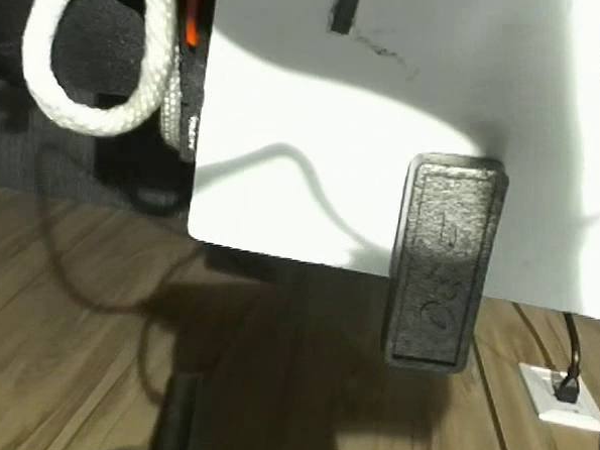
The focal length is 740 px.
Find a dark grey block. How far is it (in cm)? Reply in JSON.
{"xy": [446, 261], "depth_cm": 41.6}
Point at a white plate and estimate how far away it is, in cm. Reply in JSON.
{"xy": [297, 192], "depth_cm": 44.2}
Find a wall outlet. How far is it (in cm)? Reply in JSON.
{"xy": [564, 400], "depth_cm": 93.3}
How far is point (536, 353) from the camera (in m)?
1.077
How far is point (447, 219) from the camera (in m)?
0.405
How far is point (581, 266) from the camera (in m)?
0.427
